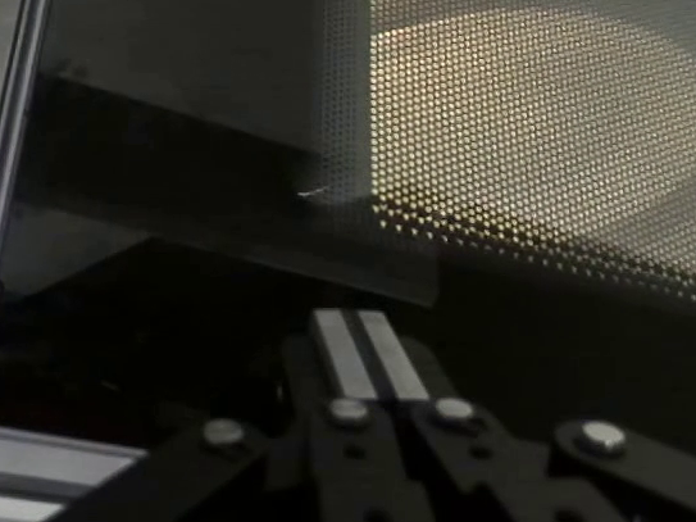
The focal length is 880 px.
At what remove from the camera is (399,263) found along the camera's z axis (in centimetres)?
21.0

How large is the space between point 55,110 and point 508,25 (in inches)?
5.14

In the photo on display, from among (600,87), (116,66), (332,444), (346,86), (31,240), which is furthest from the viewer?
(600,87)

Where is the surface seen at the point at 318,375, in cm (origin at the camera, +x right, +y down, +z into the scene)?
(-0.5, 1.9, 14.7)

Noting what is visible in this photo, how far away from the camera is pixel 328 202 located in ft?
0.687

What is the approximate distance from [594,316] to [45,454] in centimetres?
13.3

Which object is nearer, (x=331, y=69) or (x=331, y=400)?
(x=331, y=400)

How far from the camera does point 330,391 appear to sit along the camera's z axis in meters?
0.139

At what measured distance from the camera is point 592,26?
10.60 inches

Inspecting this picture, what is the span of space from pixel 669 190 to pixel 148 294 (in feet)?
0.475

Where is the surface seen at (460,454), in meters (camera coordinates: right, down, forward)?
(0.014, 0.026, 0.121)

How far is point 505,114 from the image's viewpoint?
24.1cm

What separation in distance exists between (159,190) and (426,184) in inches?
2.64

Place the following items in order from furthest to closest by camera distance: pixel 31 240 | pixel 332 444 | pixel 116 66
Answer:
pixel 116 66 → pixel 31 240 → pixel 332 444

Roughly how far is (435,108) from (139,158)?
3.16 inches

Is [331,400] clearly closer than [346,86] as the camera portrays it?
Yes

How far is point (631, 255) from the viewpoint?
0.235 metres

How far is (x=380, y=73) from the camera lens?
0.232 meters

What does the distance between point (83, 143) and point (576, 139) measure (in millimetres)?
130

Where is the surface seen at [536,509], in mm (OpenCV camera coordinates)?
(20, 28, 104)

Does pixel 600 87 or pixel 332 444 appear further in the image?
pixel 600 87

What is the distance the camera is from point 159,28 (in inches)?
8.40

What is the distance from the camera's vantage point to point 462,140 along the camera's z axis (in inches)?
9.13
